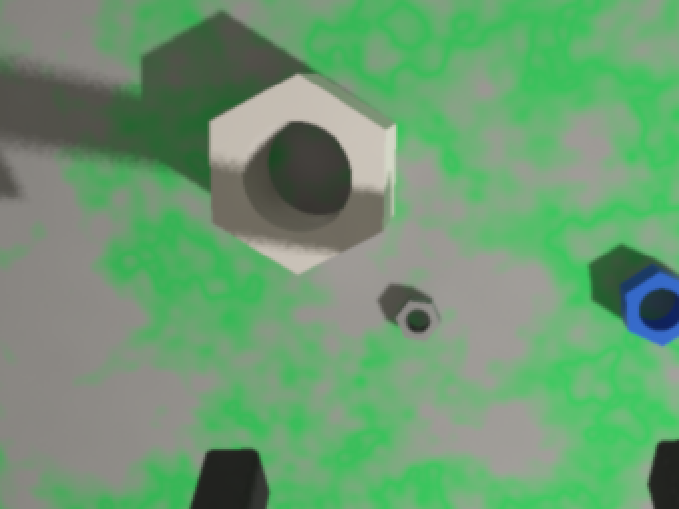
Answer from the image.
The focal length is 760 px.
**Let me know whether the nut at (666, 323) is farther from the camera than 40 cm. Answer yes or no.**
no

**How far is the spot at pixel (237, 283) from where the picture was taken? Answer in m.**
0.198 m

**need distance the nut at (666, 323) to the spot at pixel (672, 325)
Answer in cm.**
0.3 cm

